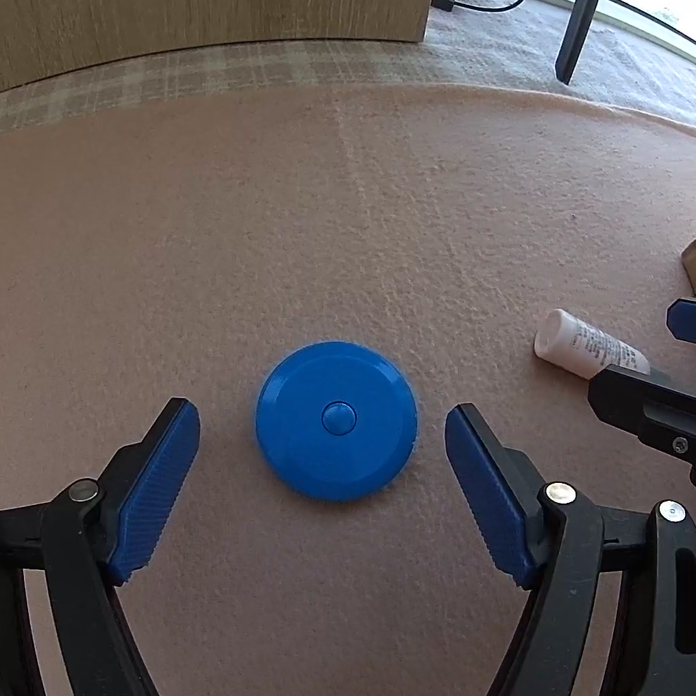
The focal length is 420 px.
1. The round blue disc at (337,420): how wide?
Probably around 0.049 m.
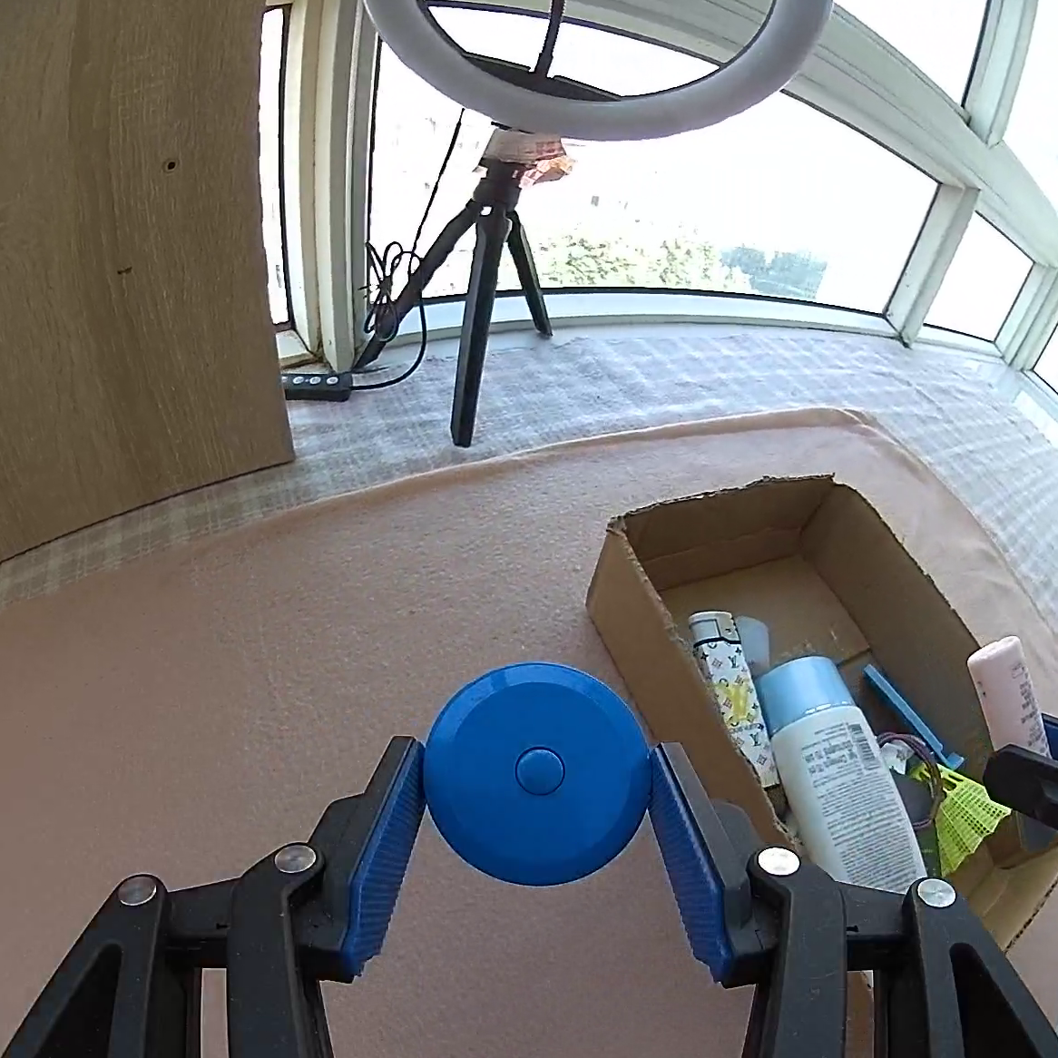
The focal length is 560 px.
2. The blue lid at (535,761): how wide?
Probably around 0.048 m.
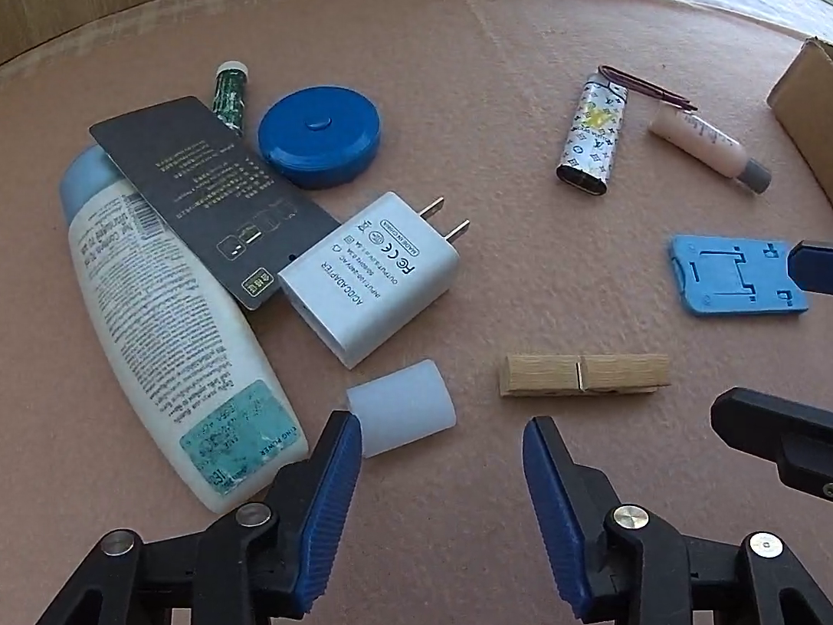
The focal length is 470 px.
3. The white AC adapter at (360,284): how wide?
Probably around 0.049 m.
